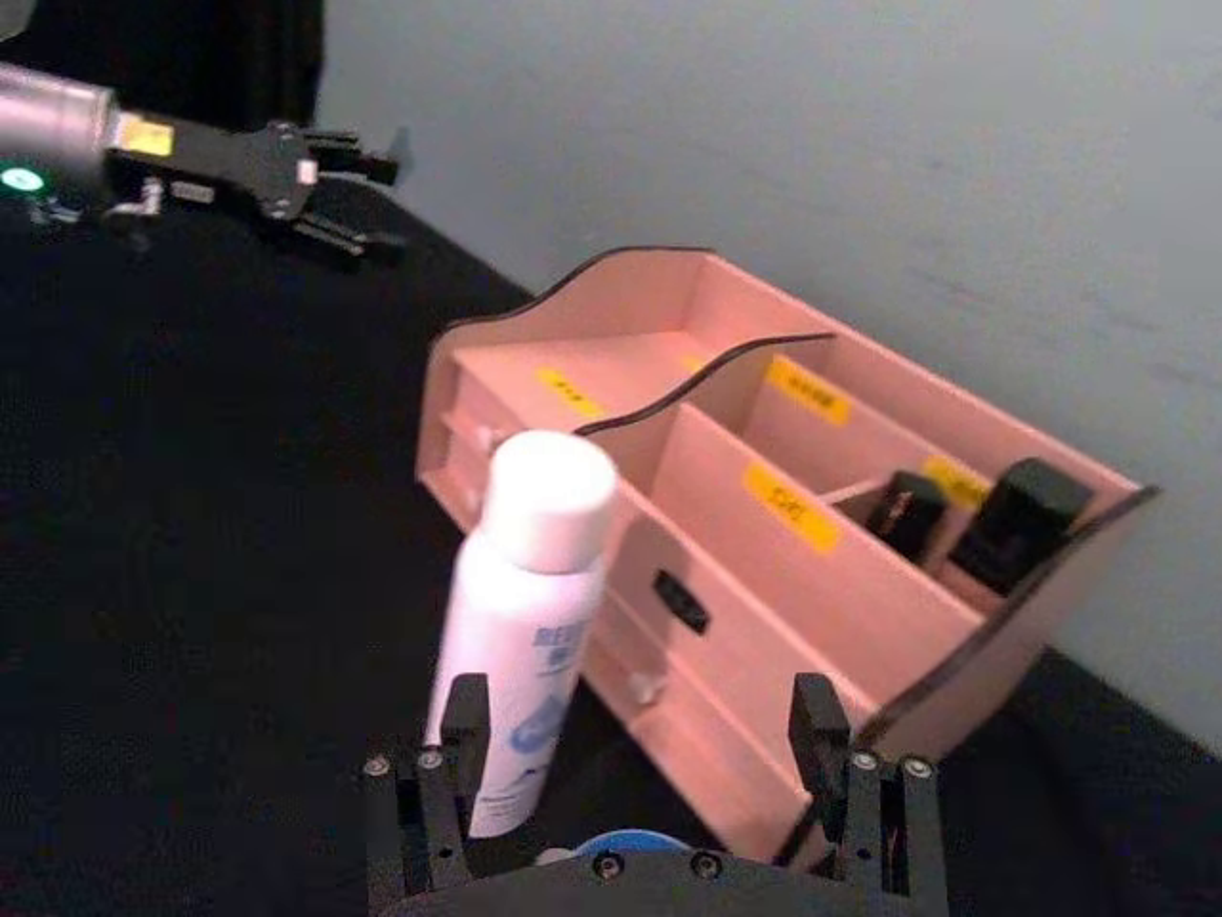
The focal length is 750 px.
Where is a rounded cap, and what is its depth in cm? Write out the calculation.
Pixel: (545, 520)
Opposite edges: (536, 569), (561, 434)
Size in pixels = √((561 − 536)² + (569 − 434)²) = 137 px
True size ≈ 3.8 cm
Depth = focal length × true size / size in pixels = 750 × 3.8 / 137 = 20.8 cm
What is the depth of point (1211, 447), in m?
0.371
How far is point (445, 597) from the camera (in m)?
0.355
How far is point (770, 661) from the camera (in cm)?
25.8
